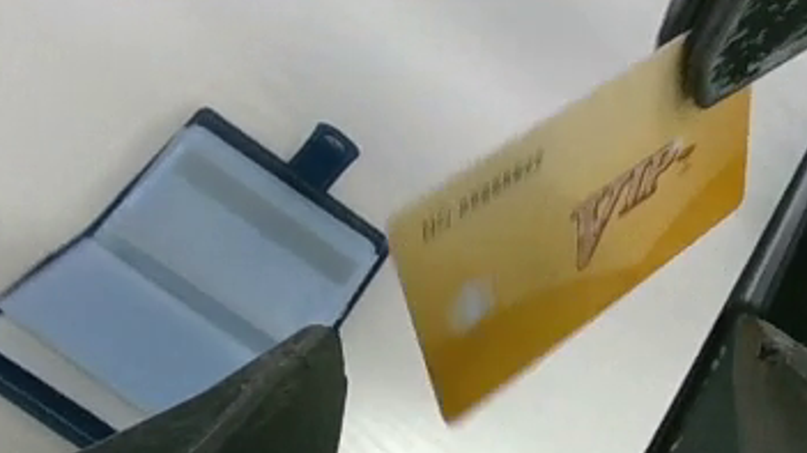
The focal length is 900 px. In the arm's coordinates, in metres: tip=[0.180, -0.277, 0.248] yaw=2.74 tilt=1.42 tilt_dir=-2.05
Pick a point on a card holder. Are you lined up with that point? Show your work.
Card holder: pixel (228, 249)
Going straight down, the gripper lands at: (490, 379)
Offset right in the image ≈ -0.032 m
Offset up in the image ≈ 0.117 m
Image right, in the arm's axes = (cos(yaw), sin(yaw)) = (cos(2.74), sin(2.74)) = (-0.920, 0.391)
Image up, in the arm's axes = (-sin(yaw), cos(yaw)) = (-0.391, -0.920)
Move = offset right × image right + offset up × image up = -0.032 × (-0.920, 0.391) + 0.117 × (-0.391, -0.920) = (-0.016, -0.120) m
New position = tip + move = (0.180, -0.277) + (-0.016, -0.120) = (0.164, -0.397) m
Distance to move = √((-0.016)² + (-0.120)²) = 0.121 m
Lined up (within 0.02 m)? 0.121 ≥ 0.02, so no
